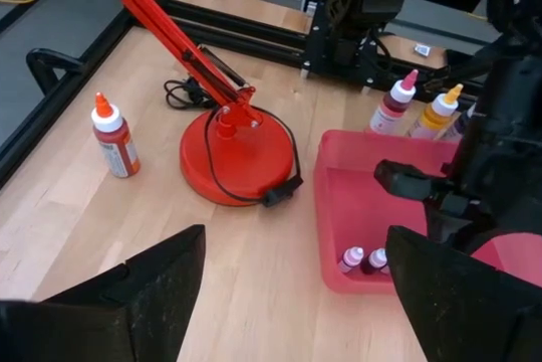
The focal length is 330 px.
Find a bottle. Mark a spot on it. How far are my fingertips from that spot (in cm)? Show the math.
Where the fingertips would meet: pixel (291, 241), depth: about 11.0 cm
Bottle: pixel (111, 131), depth: about 33.3 cm
Ahead = object depth - fingertip depth = 33.3 - 11.0 = 22.3 cm
Right of the fingertips: about -16.4 cm
Down from the fingertips: about -7.4 cm
Straight-line distance = sqrt(ahead^2 + right^2 + down^2) = sqrt(22.3^2 + (-16.4)^2 + (-7.4)^2) = 28.7 cm
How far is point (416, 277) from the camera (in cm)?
8.3
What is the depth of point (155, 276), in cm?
7.1
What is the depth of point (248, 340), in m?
0.321
